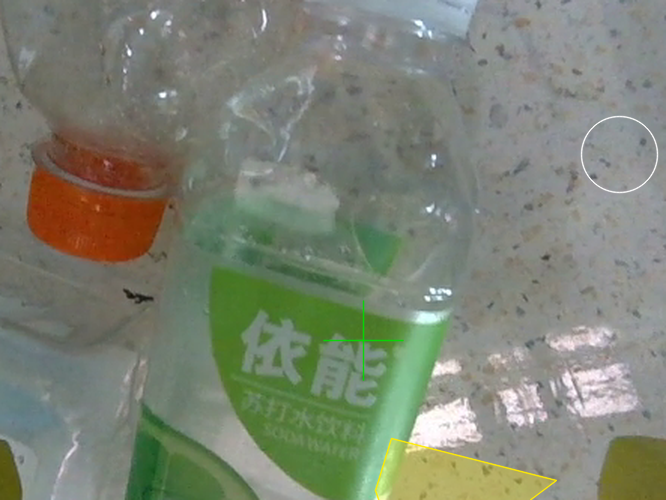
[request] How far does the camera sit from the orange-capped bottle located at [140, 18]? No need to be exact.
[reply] 4 in
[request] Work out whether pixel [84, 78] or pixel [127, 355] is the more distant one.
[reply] pixel [127, 355]
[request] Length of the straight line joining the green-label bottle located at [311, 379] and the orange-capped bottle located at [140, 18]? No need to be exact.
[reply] 3 in
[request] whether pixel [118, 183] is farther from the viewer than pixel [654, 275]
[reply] no
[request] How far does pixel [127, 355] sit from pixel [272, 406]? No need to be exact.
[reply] 2 in
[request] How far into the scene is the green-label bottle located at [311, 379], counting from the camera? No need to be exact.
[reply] 4 in
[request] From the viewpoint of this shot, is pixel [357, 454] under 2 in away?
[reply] no
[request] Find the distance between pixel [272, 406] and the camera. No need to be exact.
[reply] 4 in
